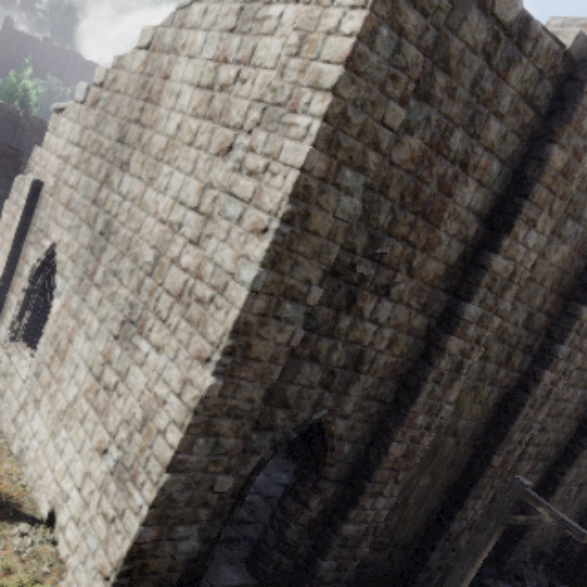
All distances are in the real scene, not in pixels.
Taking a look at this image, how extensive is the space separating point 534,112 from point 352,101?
4.47 meters

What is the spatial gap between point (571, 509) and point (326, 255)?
56.9 feet

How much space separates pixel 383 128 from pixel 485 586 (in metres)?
15.2

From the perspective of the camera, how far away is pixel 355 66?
762cm

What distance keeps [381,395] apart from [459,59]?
19.3 ft

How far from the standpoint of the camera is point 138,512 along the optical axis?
28.0 ft

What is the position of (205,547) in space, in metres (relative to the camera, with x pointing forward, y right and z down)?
(10.20, -1.61, 4.62)

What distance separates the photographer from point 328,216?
8.32m

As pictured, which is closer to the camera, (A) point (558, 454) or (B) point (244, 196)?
(B) point (244, 196)

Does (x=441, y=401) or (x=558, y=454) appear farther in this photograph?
(x=558, y=454)

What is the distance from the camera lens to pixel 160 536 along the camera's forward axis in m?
8.76

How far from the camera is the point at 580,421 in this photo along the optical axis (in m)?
18.3

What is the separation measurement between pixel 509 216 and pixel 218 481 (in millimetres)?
6865

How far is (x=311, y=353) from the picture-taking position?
9.87 m

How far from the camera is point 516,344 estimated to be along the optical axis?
13.9m

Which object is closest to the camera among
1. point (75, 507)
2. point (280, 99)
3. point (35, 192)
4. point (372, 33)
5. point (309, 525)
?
point (372, 33)

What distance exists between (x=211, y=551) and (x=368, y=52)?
8407mm

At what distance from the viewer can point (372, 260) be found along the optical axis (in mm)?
9840

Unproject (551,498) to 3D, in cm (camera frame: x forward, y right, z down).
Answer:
(1851, 754, 618)

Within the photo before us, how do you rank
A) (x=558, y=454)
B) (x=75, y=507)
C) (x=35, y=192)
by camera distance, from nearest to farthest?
1. (x=75, y=507)
2. (x=35, y=192)
3. (x=558, y=454)

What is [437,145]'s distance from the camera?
31.8ft

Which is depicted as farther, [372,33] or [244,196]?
[244,196]

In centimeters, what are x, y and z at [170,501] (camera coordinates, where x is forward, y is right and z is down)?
(861, -189, 321)
